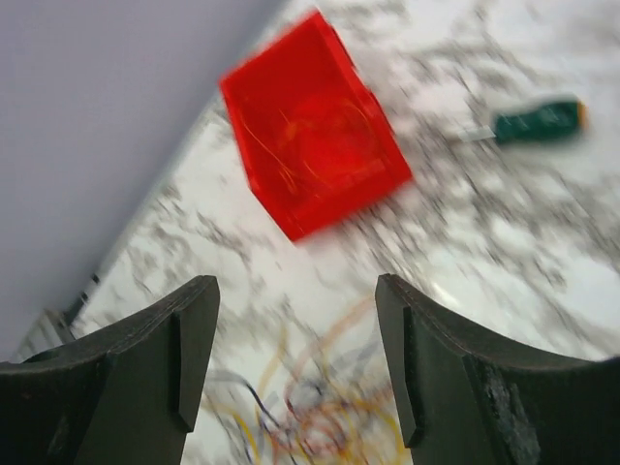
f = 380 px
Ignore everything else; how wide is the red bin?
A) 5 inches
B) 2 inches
A
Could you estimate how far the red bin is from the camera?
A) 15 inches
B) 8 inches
A
